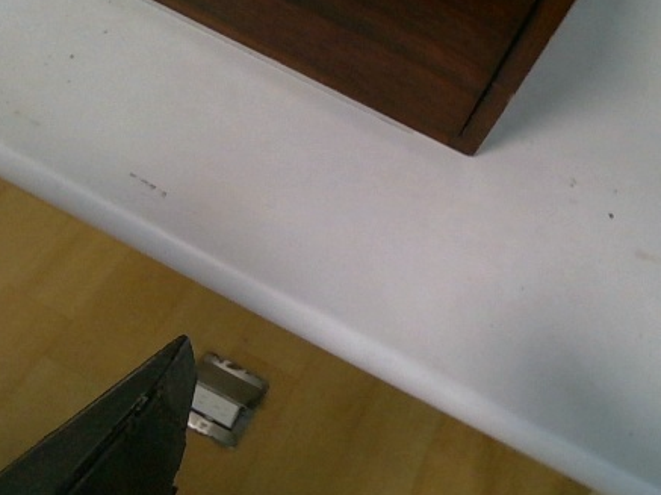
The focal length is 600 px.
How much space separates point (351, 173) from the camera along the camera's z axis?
0.31 metres

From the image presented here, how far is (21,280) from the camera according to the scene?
40.64 inches

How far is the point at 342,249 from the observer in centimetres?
29.1

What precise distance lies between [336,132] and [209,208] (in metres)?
0.08

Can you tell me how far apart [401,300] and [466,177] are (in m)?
0.08

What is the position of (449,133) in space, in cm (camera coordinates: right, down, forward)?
(6.4, -6.1, 31.6)

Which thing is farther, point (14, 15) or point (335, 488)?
point (335, 488)

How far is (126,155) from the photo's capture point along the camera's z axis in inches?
11.67

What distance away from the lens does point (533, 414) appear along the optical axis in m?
0.27

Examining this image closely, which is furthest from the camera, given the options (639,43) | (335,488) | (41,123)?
(335,488)

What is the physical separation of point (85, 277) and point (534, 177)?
89.3 cm

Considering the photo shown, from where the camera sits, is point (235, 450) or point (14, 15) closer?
point (14, 15)

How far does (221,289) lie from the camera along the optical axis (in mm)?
282

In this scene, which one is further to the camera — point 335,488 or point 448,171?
point 335,488

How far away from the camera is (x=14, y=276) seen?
1034 millimetres

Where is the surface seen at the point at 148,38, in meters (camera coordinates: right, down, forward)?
(-0.098, -0.113, 0.330)

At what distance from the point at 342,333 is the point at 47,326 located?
34.14 inches

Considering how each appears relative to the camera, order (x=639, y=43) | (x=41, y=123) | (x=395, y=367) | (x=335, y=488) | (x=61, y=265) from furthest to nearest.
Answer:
(x=61, y=265) > (x=335, y=488) > (x=639, y=43) > (x=41, y=123) > (x=395, y=367)

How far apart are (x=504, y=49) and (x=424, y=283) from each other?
114 millimetres

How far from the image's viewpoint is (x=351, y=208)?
302 millimetres

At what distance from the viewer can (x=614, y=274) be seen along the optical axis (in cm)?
31.0

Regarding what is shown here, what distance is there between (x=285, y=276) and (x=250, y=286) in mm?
16

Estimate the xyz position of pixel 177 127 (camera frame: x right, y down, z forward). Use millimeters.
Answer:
(-76, -60, 307)
